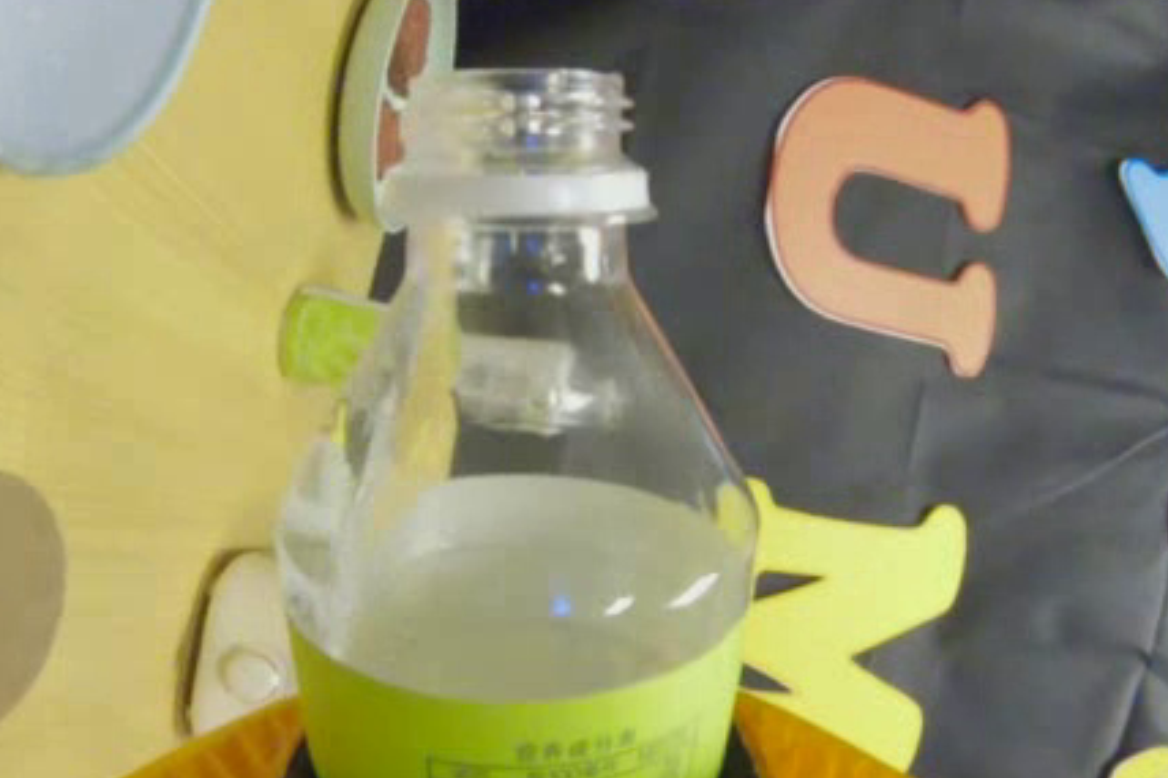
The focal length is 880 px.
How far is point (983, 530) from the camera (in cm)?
76.9
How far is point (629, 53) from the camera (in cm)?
80.2
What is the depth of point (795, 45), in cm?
81.0
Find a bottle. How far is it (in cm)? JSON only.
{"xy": [511, 541], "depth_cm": 9.6}
